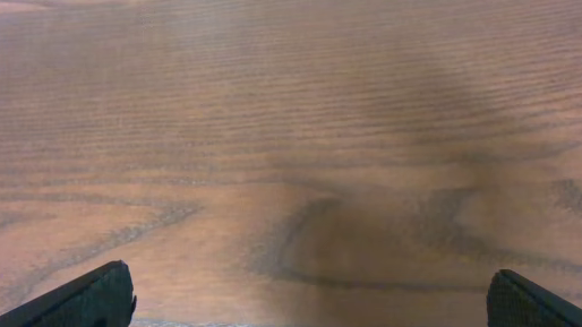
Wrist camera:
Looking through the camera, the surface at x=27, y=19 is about 300 mm away.
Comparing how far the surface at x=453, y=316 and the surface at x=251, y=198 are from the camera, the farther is the surface at x=251, y=198.
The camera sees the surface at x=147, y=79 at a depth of 260 mm.
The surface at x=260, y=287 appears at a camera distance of 191 mm.
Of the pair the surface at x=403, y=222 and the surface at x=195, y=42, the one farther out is the surface at x=195, y=42.
